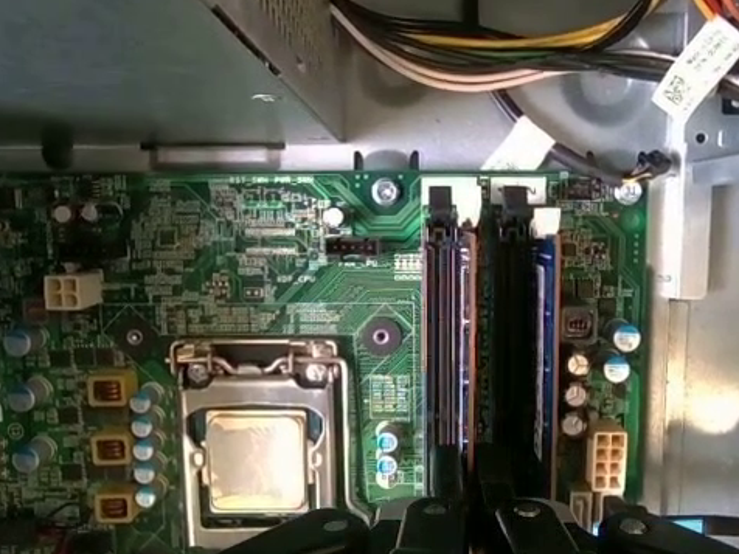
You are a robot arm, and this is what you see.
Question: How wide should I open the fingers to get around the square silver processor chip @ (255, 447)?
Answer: 3.0 cm.

